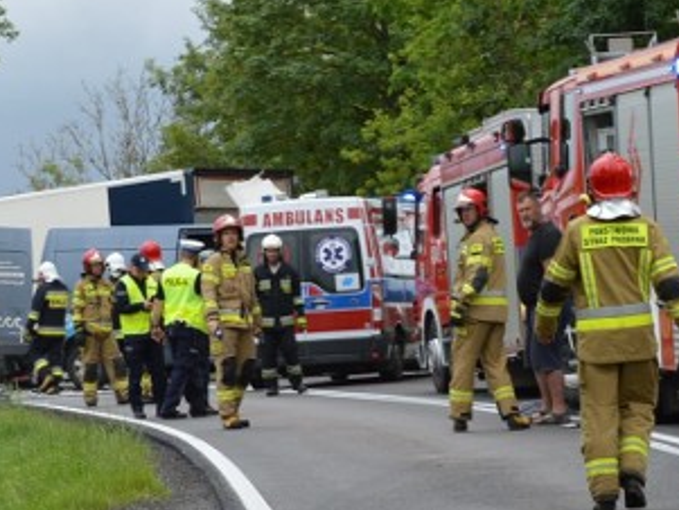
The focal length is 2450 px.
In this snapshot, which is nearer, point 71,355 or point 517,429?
point 517,429

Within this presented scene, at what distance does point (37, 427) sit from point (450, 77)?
27067 mm

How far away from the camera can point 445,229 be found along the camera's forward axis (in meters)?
26.6

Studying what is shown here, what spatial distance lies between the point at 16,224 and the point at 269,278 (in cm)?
1582

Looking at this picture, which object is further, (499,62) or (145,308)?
(499,62)

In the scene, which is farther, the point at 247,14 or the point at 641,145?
the point at 247,14

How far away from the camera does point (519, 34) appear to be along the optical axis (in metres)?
42.0

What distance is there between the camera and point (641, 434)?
40.8 ft

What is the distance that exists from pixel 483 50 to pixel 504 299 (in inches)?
981

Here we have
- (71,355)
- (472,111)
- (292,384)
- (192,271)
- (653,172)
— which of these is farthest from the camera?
(472,111)

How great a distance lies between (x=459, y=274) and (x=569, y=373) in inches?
83.6

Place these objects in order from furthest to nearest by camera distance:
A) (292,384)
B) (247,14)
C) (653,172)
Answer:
(247,14) → (292,384) → (653,172)

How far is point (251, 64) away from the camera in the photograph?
207 ft

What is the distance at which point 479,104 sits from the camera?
4632 centimetres

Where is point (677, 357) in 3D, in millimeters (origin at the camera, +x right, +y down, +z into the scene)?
(2515, 762, 18228)

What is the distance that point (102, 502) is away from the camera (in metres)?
14.5

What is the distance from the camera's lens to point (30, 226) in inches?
1614

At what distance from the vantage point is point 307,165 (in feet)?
213

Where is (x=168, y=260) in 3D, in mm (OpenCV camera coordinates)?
(-2726, 89, 38950)

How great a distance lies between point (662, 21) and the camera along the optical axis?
37395 millimetres

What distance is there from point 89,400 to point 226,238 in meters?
6.13

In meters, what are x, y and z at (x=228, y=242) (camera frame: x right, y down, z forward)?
(-1.01, -0.11, 22.44)

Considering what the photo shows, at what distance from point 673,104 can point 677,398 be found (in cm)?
245
